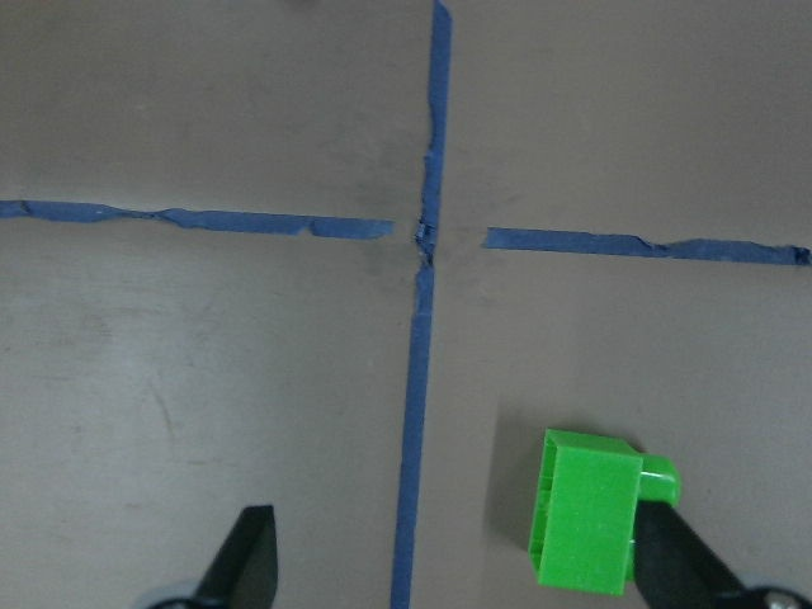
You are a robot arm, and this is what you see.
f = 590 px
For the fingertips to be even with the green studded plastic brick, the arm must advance 9.3 centimetres.
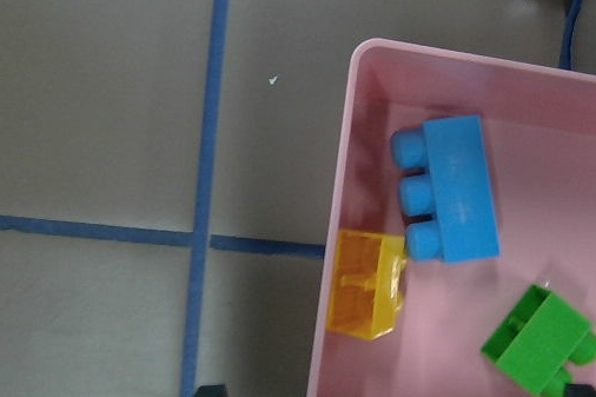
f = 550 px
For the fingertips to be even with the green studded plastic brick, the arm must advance 19.1 centimetres.
